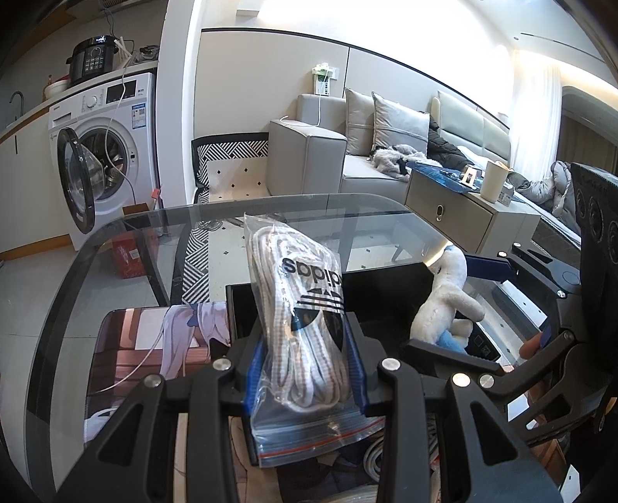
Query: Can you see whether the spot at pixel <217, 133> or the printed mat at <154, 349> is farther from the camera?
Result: spot at pixel <217, 133>
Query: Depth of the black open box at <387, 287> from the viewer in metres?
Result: 0.21
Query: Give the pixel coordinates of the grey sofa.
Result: <367, 168>
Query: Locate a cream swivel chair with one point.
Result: not in frame
